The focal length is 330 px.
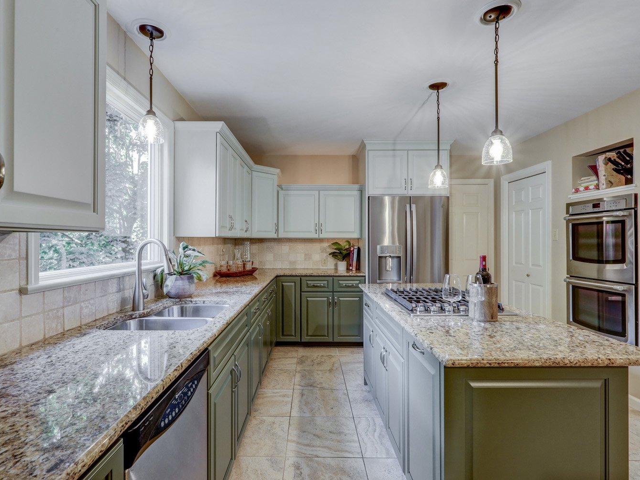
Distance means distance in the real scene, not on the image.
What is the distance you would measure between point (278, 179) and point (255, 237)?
1.08m

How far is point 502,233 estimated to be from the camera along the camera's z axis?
4416mm

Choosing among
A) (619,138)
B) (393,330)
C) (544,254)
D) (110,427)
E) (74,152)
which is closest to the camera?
(110,427)

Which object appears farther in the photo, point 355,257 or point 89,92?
point 355,257

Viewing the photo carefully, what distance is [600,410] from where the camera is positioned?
1256 mm

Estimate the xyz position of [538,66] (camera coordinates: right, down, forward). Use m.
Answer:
(1.51, -1.21, 2.39)

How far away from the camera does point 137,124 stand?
2202 millimetres

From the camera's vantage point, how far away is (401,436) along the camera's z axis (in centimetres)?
177

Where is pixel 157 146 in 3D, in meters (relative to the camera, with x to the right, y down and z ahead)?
(-1.23, -0.71, 2.48)

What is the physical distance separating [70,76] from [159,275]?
1.54 m

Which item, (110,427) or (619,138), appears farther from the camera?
(619,138)

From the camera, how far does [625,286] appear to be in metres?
2.78

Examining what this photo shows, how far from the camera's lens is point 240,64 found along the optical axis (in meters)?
2.27

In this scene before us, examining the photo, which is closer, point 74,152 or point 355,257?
point 74,152

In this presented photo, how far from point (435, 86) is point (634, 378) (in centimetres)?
281

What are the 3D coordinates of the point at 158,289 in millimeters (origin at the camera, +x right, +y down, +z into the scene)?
(-1166, 358, 2348)

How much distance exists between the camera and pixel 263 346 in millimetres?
2888

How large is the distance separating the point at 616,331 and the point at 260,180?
12.3 feet

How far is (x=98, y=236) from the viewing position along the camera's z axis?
1.80 metres

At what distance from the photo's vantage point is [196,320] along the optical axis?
1785 millimetres

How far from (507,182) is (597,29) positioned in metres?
2.58

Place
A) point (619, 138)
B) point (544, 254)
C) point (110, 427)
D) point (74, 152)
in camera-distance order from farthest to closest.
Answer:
point (544, 254), point (619, 138), point (74, 152), point (110, 427)

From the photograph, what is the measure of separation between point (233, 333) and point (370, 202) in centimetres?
263
